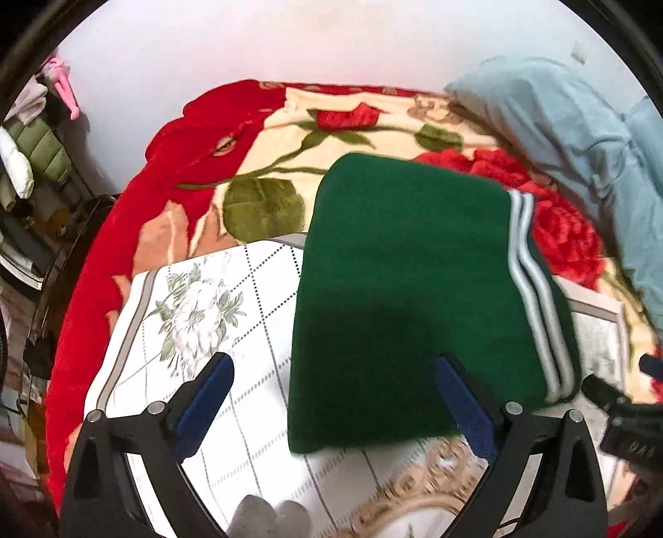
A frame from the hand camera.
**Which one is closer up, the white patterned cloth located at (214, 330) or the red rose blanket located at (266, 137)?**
The white patterned cloth.

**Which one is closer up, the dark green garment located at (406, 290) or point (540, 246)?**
The dark green garment located at (406, 290).

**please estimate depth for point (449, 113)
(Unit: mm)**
~484mm.

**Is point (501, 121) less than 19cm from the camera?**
Nope.

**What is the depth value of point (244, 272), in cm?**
~27.3cm.

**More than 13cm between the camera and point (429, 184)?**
Yep.

